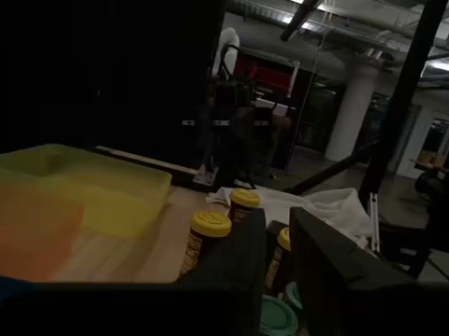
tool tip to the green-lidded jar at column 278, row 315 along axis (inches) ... 3.4
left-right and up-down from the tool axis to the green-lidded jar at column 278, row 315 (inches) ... right: 0.4, down: 5.2
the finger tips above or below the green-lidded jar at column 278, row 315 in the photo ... above
